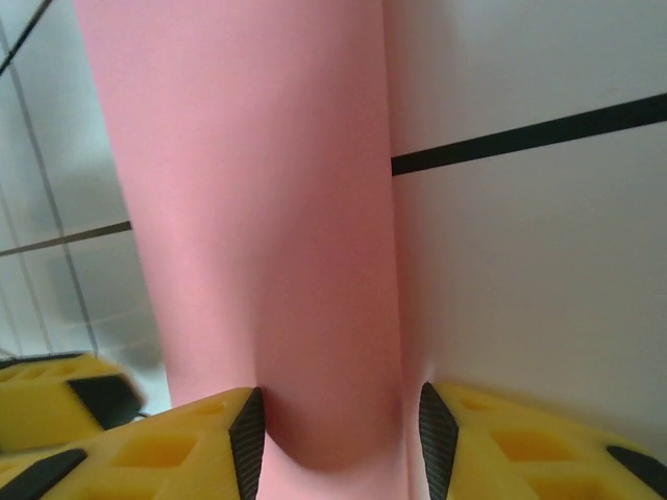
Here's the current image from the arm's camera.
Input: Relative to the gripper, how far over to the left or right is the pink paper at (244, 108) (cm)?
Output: Approximately 2.2 centimetres to the left.
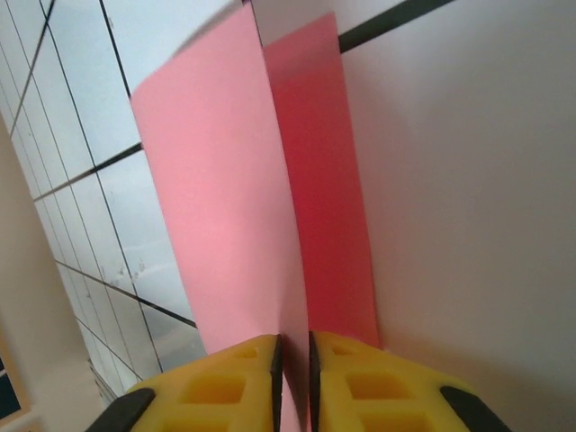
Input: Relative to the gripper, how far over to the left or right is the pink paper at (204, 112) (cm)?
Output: Approximately 2.8 centimetres to the left.
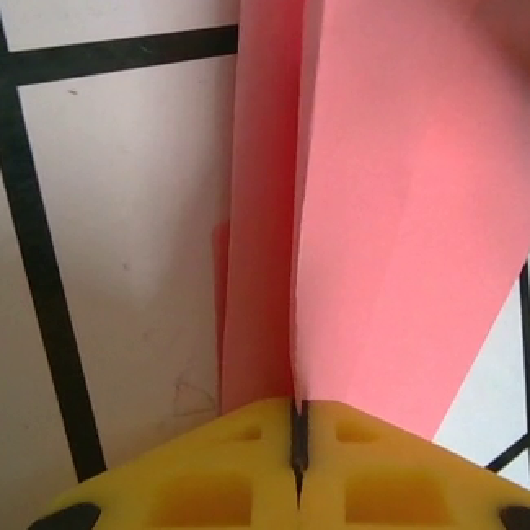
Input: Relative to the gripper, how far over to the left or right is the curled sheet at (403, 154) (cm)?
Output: Approximately 1.8 centimetres to the right.
